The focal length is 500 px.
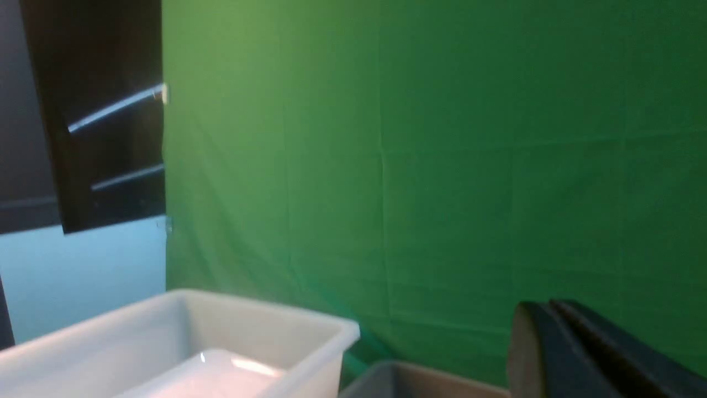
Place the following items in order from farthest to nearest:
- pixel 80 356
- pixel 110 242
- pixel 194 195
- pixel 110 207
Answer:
1. pixel 110 242
2. pixel 110 207
3. pixel 194 195
4. pixel 80 356

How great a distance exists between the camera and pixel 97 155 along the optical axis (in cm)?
113.5

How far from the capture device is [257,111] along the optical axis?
86.6 centimetres

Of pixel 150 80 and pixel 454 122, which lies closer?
pixel 454 122

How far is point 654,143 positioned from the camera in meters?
0.580

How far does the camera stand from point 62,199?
3.557 feet

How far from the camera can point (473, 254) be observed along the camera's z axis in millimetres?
711

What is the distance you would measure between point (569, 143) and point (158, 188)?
0.775 metres

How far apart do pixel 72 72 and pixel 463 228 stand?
892mm

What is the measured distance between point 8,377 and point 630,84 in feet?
2.869

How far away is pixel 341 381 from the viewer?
33.26 inches

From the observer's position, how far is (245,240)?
3.027ft

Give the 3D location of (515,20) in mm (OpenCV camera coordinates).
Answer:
(191, -237, 636)

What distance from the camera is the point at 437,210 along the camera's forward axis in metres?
0.727

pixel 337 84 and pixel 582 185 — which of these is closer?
pixel 582 185

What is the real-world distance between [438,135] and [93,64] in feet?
2.702

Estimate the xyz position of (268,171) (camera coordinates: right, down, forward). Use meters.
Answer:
(-0.166, -0.064, 0.872)

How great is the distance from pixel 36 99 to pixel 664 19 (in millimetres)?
1111

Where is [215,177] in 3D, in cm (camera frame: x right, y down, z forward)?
(-27.7, -5.7, 93.6)

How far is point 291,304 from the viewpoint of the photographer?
887mm

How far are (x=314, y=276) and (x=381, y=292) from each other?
5.12 inches

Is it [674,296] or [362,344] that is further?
[362,344]

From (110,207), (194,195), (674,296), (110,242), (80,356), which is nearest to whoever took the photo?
(674,296)
